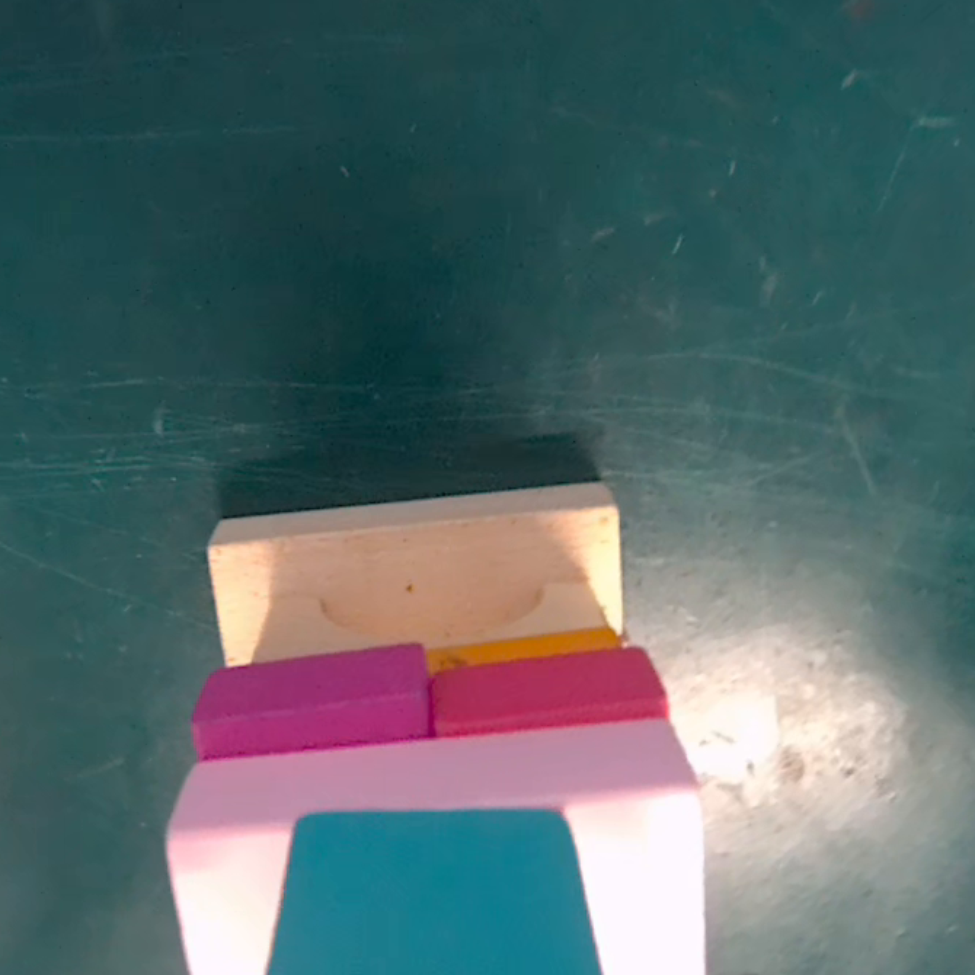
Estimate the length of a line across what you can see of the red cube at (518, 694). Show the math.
True size ≈ 3.0 cm
Edges: (430, 703), (659, 680)
Apparent size = √((659 - 430)² + (703 - 680)²) = 230 px
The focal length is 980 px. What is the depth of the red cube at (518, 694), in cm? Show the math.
Distance = focal length · true size / apparent size = 980 · 3.0 / 230 = 12.8 cm
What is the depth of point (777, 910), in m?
0.218
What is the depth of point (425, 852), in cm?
10.3
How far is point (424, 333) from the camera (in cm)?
18.1
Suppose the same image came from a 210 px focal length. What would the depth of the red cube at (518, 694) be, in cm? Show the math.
Distance = focal length · true size / apparent size = 210 · 3.0 / 230 = 2.7 cm
